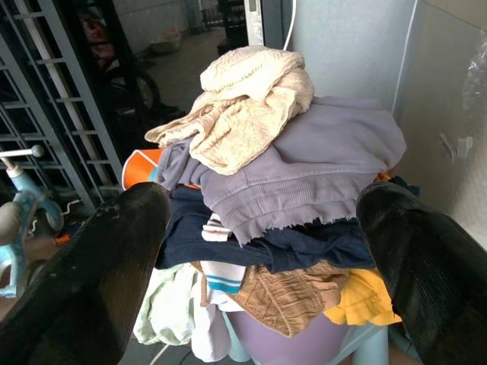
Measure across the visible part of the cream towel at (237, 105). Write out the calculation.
Actual span ≈ 17.5 cm
Edges: (190, 151), (295, 52)
Apparent span = √((295 - 190)² + (151 - 52)²) = 144 px
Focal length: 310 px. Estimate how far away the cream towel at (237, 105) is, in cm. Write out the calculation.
Distance from the camera = focal length × actual span / apparent span = 310 × 17.5 / 144 = 37.7 cm
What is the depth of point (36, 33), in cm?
105.8
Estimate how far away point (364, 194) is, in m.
0.10
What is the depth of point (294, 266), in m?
0.35
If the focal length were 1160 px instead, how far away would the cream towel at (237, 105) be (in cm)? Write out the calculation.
Distance from the camera = focal length × actual span / apparent span = 1160 × 17.5 / 144 = 141.0 cm
